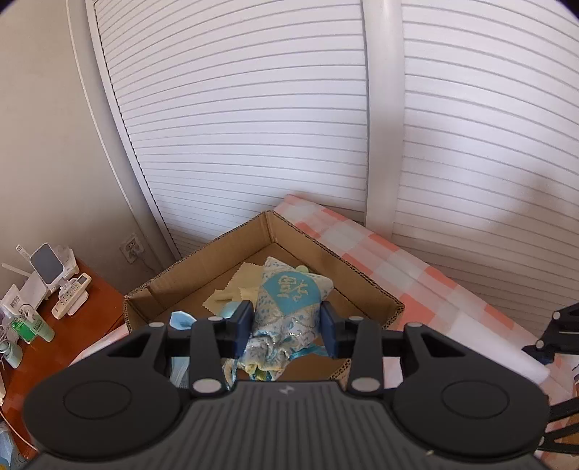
**Question:** Camera-to-pixel (379, 66) range?
**Answer:** 27.9 centimetres

**Question:** How far apart, point to point, are pixel (443, 174) and pixel (297, 198)?
**Answer:** 28.9 centimetres

**Question:** how far pixel (211, 114) from pixel (478, 215)
**Answer:** 53.2 centimetres

**Question:** Tell me if pixel (112, 42) is nearer to the camera than 100 centimetres.
**Answer:** yes

**Question:** how far is pixel (379, 66) from pixel (249, 158) in real life
**Answer:** 33.1 centimetres

